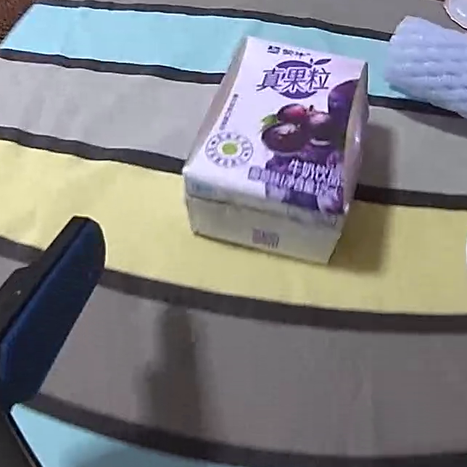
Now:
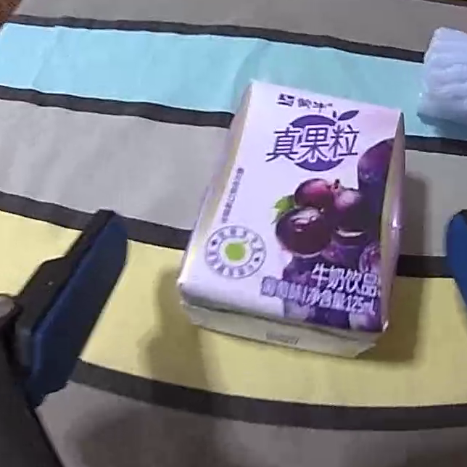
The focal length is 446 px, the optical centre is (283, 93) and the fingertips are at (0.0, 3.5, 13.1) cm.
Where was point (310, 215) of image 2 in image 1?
[289, 128]
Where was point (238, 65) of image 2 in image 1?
[237, 40]
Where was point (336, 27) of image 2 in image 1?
[321, 12]
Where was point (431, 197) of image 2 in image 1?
[397, 146]
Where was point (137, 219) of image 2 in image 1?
[149, 151]
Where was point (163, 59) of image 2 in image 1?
[173, 33]
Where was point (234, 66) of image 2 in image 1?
[233, 41]
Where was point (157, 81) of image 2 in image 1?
[168, 49]
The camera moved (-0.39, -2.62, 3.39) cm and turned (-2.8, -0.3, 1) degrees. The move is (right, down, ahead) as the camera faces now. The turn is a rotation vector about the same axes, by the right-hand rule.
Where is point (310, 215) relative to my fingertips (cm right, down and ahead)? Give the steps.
In image 1: (289, 128)
Lens distortion: small
Without the rotation = (289, 128) rotated by (2.8, 0.3, -1) degrees = (292, 106)
Parallax in y = 106 - 215 = -109 px
Pixels from centre = 106 - 93 = 13 px
Depth = (focal length * move down - pixels from centre * move ahead) / parallax = (446 * (-2.62) - 13 * 3.39) / (-109) = (-1168.52 - 44.07) / (-109) = -1212.59 / (-109) = 11.1 cm
Right of the camera = (x - centre x) * depth / focal length = (310 - 283) * 11.1 / 446 = 0.7 cm
Down from the camera = (y - centre y) * depth / focal length = (215 - 93) * 11.1 / 446 = 3.0 cm
From the fingertips = (right, down, depth) - fingertips = (0.7, 3.0, 11.1) - (0.0, 3.5, 13.1) = (0.7, -0.5, -2.0) cm
Between the fingers? yes
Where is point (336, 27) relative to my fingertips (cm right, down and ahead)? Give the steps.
In image 1: (321, 12)
Lens distortion: small
Without the rotation = (321, 12) rotated by (2.8, 0.3, -1) degrees = (322, -11)
Parallax in y = -11 - 27 = -38 px
Pixels from centre = -11 - 93 = -104 px
Depth = (focal length * move down - pixels from centre * move ahead) / parallax = (446 * (-2.62) - (-104) * 3.39) / (-38) = (-1168.52 - (-352.56)) / (-38) = -815.96 / (-38) = 21.5 cm
Right of the camera = (x - centre x) * depth / focal length = (336 - 283) * 21.5 / 446 = 2.6 cm
Down from the camera = (y - centre y) * depth / focal length = (27 - 93) * 21.5 / 446 = -3.2 cm
From the fingertips = (right, down, depth) - fingertips = (2.6, -3.2, 21.5) - (0.0, 3.5, 13.1) = (2.6, -6.7, 8.4) cm
Between the fingers? no
